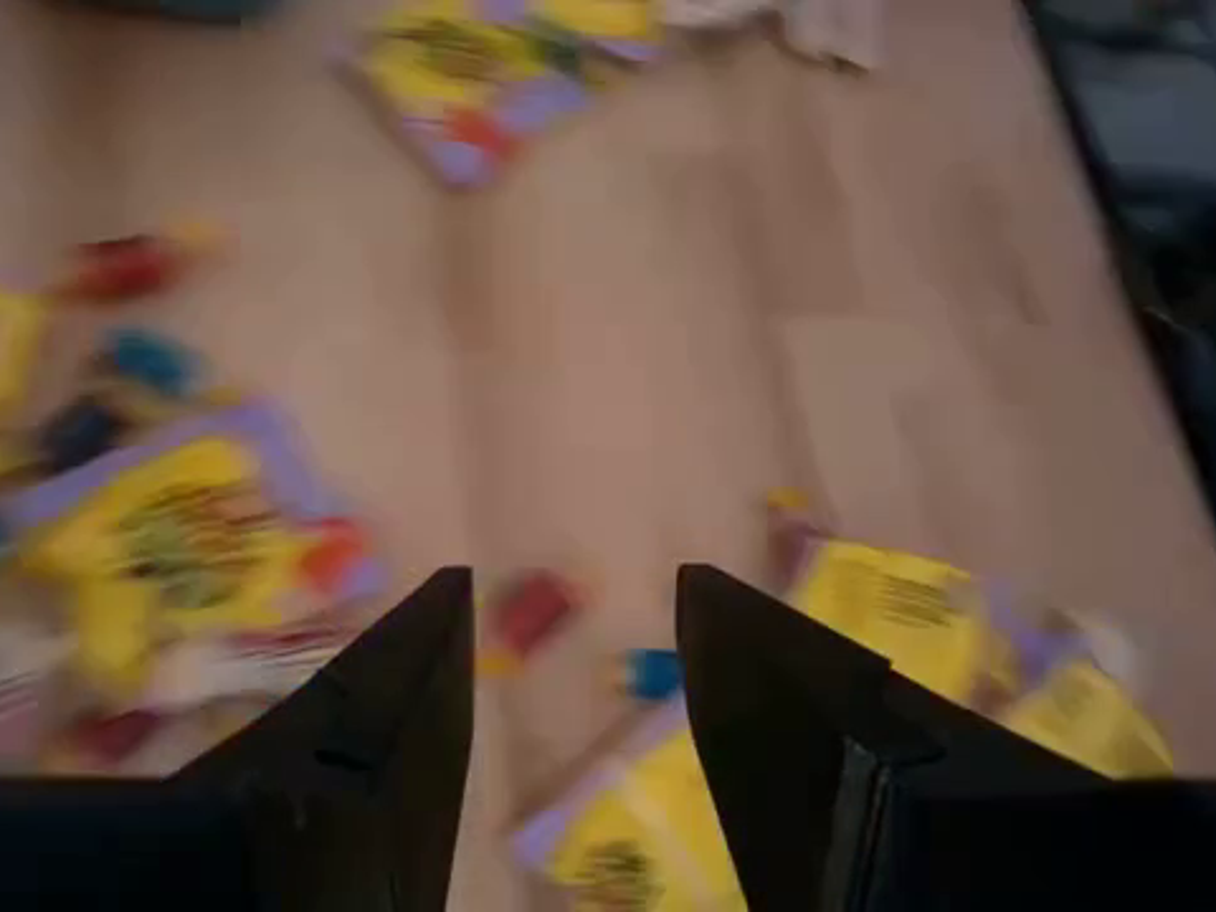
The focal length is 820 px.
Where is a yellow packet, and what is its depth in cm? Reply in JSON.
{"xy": [1077, 713], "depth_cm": 28.8}
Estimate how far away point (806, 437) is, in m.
0.320
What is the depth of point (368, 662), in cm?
7.7
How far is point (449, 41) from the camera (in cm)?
32.7
